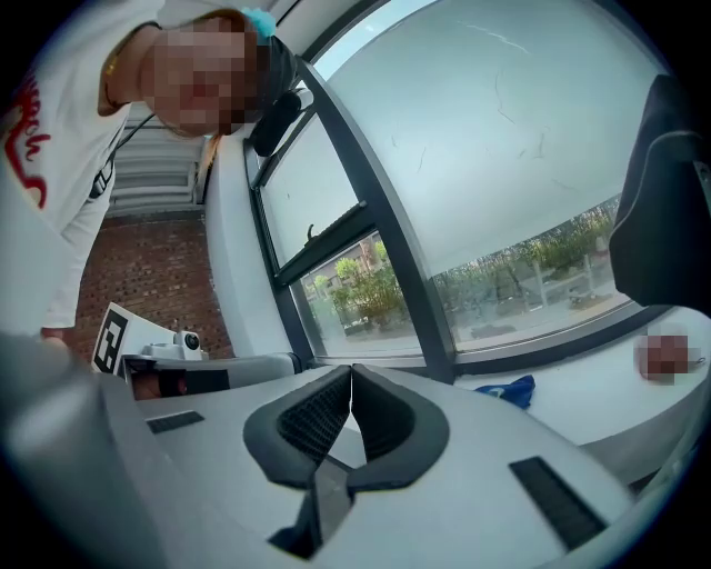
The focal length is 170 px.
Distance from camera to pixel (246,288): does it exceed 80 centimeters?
yes
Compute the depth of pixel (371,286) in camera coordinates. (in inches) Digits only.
29.4
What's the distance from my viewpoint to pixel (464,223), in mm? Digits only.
466
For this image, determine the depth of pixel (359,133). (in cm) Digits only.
57.3
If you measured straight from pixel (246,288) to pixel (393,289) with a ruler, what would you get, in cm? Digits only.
91.8
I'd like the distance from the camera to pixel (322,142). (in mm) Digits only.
704
